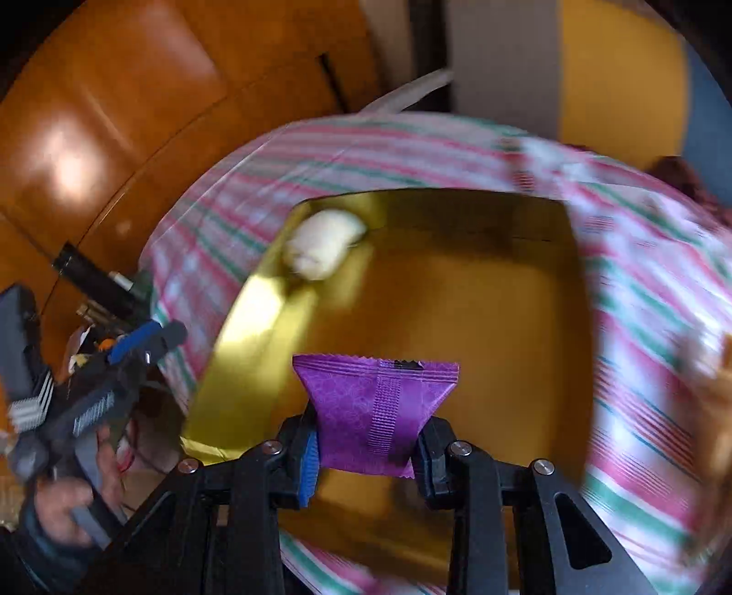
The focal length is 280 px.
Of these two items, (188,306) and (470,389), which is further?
(188,306)

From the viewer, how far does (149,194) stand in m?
0.625

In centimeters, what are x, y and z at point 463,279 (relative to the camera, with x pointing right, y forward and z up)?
(9.5, 25.8, 3.9)

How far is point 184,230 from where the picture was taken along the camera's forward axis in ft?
1.776

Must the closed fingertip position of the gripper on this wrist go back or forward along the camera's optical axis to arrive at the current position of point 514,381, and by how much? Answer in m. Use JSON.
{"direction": "forward", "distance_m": 0.072}

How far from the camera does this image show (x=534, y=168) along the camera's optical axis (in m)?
0.288

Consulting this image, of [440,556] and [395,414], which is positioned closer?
[395,414]

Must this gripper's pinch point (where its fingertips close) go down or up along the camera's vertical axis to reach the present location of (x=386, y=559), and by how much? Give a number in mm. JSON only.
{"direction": "down", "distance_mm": 147}

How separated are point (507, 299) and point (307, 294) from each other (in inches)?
8.24

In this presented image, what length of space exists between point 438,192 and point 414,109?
0.699 metres

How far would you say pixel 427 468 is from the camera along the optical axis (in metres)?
0.074

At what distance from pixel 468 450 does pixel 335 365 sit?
5.2 cm

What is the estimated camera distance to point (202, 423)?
0.698 feet

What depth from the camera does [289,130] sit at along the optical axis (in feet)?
2.133

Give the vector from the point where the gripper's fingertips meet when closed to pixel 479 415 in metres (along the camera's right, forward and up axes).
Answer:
(0.089, 0.071, -0.039)

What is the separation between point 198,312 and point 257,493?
38.2 cm

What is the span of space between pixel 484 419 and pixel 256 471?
18.4 cm

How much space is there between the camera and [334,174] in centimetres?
43.1

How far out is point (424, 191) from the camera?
0.267m

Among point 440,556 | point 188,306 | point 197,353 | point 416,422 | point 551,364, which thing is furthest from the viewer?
point 188,306

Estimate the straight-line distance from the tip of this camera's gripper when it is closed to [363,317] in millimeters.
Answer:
150

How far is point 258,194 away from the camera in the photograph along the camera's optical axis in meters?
0.487

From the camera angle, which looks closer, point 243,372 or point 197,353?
point 243,372

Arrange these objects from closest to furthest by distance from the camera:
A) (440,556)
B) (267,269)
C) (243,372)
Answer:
(440,556) → (243,372) → (267,269)

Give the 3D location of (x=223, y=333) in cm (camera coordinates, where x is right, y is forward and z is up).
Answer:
(-13.4, 24.5, -1.3)

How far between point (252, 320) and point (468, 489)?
10.21 inches

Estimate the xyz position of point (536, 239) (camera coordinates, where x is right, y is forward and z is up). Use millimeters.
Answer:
(180, 247, 86)
